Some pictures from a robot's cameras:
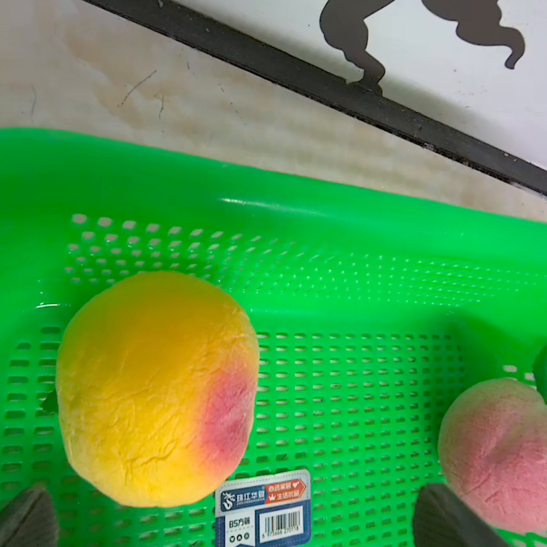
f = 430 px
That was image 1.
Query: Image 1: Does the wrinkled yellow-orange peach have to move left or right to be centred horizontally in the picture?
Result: right
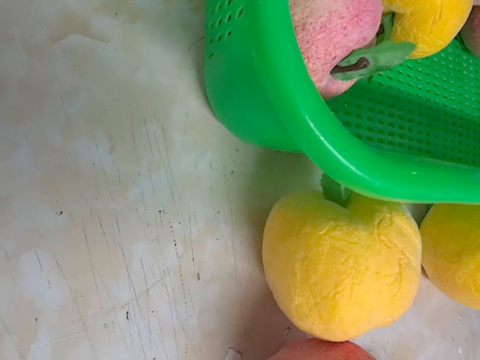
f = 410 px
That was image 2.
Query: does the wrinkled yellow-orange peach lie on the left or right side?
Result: right
